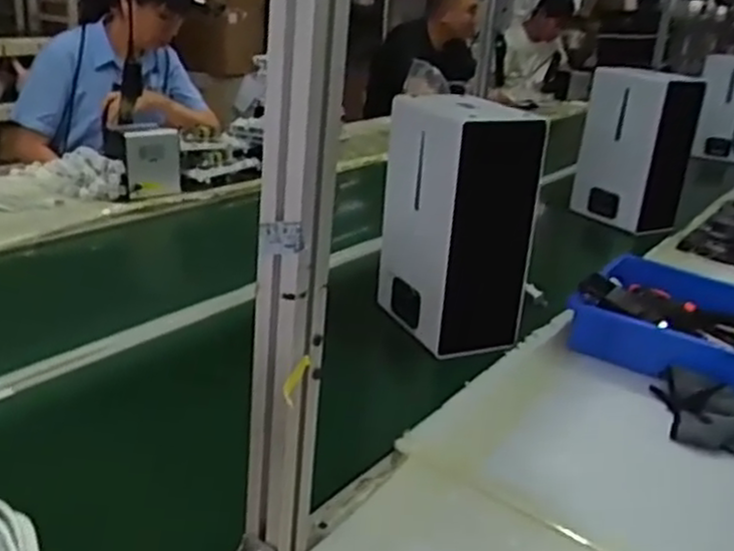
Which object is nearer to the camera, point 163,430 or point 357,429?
point 163,430

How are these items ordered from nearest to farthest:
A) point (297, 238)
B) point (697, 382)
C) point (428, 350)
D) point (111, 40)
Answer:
point (297, 238) → point (697, 382) → point (428, 350) → point (111, 40)

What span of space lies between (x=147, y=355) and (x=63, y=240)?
59.0 centimetres

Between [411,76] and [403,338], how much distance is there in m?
1.750

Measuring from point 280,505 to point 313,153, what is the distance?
0.995ft

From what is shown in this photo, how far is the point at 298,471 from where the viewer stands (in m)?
0.650

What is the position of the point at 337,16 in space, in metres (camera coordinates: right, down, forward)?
(-0.020, -0.176, 0.518)

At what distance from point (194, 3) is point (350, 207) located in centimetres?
68.8

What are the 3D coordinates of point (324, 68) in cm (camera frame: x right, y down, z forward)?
(-2.9, -14.4, 53.0)

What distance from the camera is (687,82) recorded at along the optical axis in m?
1.645

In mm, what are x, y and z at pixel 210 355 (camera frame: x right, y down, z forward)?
(-185, 94, 903)

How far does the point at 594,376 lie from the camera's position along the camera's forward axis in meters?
1.164

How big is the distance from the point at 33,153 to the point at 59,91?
17.0cm

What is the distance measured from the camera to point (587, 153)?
1.840 metres

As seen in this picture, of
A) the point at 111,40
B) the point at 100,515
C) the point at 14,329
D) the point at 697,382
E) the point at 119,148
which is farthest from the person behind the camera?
the point at 111,40

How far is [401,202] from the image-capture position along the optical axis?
1.161 meters

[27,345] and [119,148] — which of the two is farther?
[119,148]

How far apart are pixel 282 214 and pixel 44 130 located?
1584mm

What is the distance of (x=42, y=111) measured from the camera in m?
1.905

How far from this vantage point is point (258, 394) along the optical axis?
2.051ft

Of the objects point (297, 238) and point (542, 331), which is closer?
point (297, 238)

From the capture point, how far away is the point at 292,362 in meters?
0.597

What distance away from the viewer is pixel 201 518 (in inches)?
33.96
